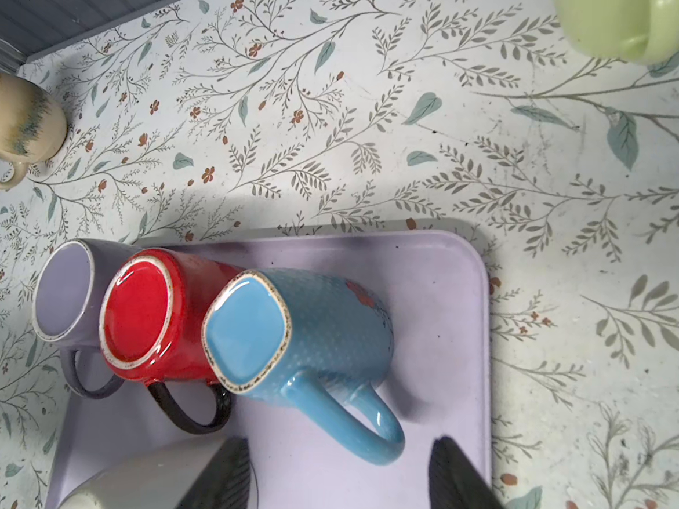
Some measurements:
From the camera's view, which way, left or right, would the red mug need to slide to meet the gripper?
right
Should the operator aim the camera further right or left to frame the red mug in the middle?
left
